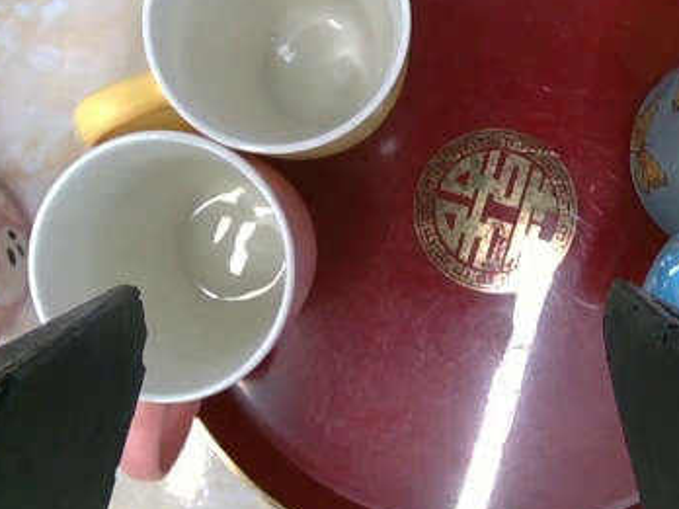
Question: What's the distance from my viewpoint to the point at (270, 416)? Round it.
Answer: ~13 inches

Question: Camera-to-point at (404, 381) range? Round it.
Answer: ~13 inches

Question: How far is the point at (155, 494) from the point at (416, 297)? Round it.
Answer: ~6 inches

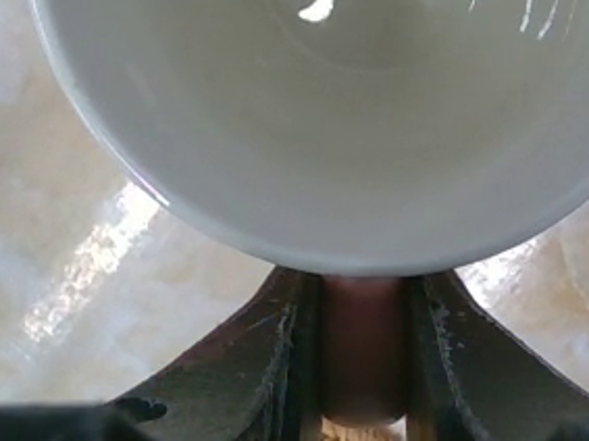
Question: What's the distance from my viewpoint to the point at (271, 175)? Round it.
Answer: ~4 inches

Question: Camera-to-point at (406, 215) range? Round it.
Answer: ~4 inches

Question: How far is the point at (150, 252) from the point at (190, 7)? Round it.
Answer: ~4 inches

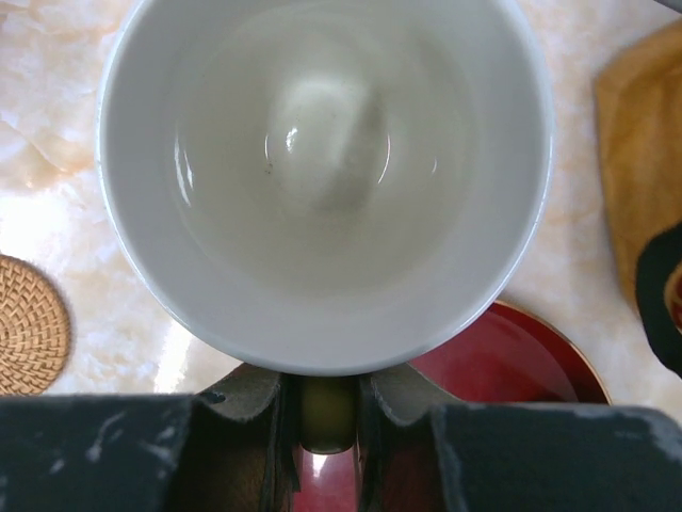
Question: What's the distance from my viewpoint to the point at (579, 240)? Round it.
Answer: ~12 inches

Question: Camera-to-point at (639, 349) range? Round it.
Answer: ~13 inches

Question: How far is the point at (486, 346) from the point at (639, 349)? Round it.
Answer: ~5 inches

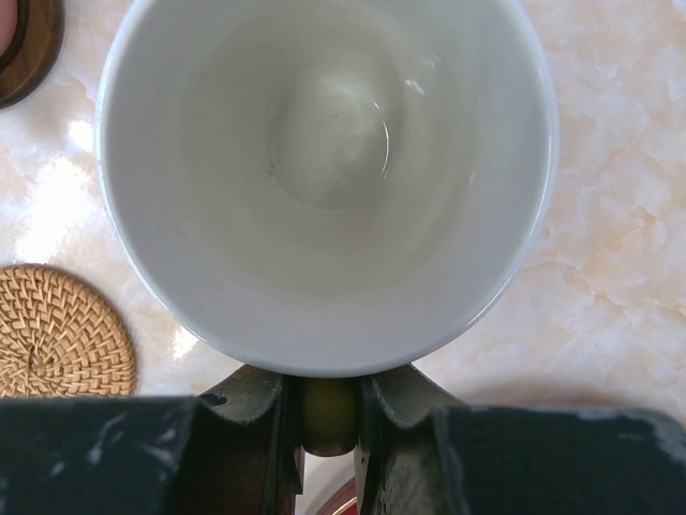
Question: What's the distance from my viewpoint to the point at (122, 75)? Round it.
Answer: ~3 inches

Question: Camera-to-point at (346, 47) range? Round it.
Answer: ~5 inches

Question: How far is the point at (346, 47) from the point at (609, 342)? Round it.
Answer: ~8 inches

